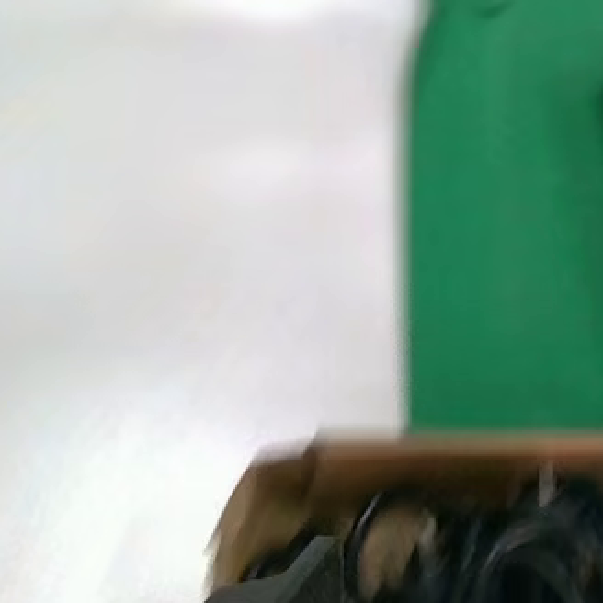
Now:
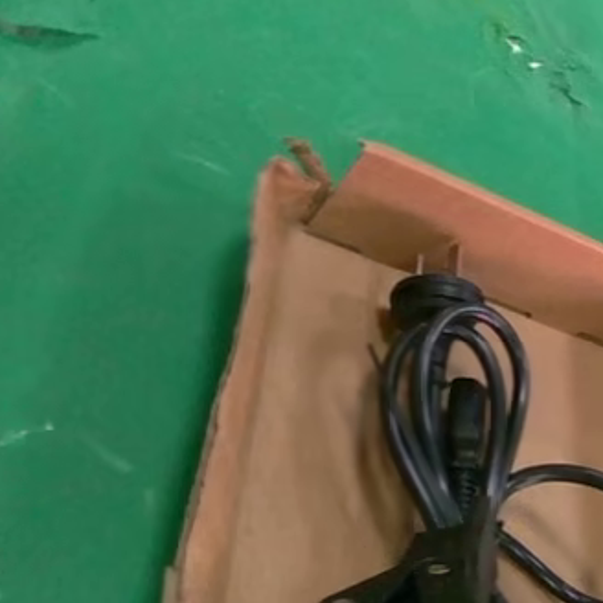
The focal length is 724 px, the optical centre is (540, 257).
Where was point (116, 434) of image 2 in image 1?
[592, 171]
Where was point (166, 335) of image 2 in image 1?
[591, 132]
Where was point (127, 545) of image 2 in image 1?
out of view
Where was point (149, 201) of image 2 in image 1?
[558, 78]
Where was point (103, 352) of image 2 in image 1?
[572, 140]
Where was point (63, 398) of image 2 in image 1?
[567, 158]
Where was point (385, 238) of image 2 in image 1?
out of view
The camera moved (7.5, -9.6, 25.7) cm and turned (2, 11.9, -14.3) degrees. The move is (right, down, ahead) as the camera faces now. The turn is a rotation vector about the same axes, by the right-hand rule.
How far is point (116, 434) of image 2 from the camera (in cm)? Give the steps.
Same point in image 1: (592, 171)
Lens distortion: small
Corrected for the turn = (592, 171) rotated by (-2, -11.9, 14.3) degrees = (459, 193)
Parallax in x = 459 − 116 = 343 px
Pixels from centre = 459 − 540 = -81 px
Depth = (focal length × move right − pixels from centre × move ahead) ÷ parallax = (724 × 7.5 − (-81) × 25.7) ÷ 343 = (5430 − (-2081.7)) ÷ 343 = 7511.7 ÷ 343 = 21.9 cm
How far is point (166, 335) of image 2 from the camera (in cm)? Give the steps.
Same point in image 1: (591, 132)
Lens distortion: small
Corrected for the turn = (591, 132) rotated by (-2, -11.9, 14.3) degrees = (468, 155)
Parallax in x = 468 − 166 = 302 px
Pixels from centre = 468 − 540 = -72 px
Depth = (focal length × move right − pixels from centre × move ahead) ÷ parallax = (724 × 7.5 − (-72) × 25.7) ÷ 302 = (5430 − (-1850.4)) ÷ 302 = 7280.4 ÷ 302 = 24.1 cm
